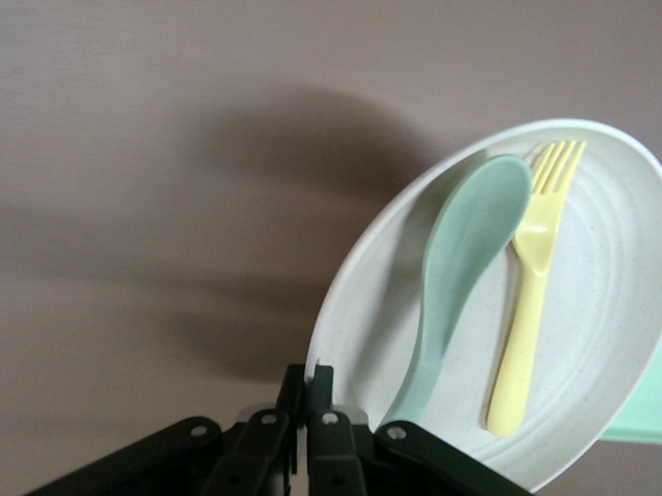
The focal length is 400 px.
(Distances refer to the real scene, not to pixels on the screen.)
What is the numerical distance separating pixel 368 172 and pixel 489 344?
0.407 ft

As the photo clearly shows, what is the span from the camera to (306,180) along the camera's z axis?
24.5cm

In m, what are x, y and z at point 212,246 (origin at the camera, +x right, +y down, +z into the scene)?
(-0.074, -0.004, 0.244)

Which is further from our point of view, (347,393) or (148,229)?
(148,229)

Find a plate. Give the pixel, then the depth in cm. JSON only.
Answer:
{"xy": [610, 342], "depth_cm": 21.3}

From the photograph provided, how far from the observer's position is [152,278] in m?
0.24

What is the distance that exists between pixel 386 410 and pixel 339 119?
0.16 meters

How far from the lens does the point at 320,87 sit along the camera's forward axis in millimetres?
229

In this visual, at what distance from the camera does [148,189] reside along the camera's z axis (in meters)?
0.22

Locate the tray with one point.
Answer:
(633,426)

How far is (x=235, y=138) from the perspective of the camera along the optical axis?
22.7 cm

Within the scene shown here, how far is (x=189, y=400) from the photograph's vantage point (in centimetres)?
27.7

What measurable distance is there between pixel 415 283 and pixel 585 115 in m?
0.21

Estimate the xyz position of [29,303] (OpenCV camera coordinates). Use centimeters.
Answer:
(-17.5, 2.9, 22.8)

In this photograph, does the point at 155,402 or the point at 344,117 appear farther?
the point at 155,402

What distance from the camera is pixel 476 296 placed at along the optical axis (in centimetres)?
19.0

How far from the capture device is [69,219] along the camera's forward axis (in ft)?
0.72

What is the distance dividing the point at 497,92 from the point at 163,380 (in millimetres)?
290

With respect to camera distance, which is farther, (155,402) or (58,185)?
(155,402)
